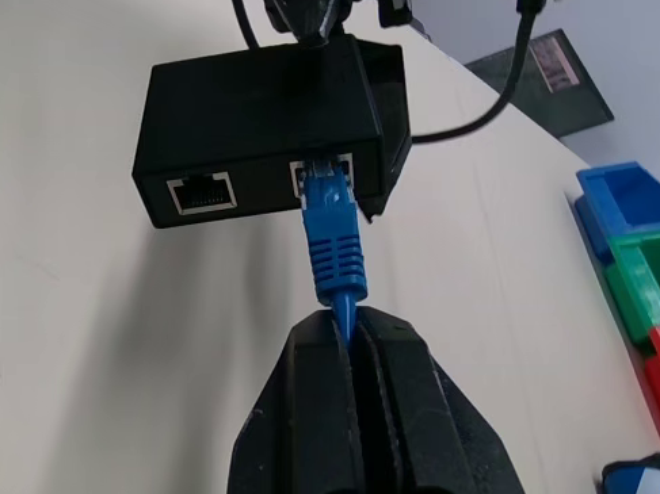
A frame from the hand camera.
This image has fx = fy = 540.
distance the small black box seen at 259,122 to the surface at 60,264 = 106 millimetres
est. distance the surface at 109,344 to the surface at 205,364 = 39 millimetres
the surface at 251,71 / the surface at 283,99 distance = 16 millimetres
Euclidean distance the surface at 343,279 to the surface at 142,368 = 119 millimetres
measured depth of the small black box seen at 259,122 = 131 millimetres
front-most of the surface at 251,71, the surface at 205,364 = The surface at 251,71
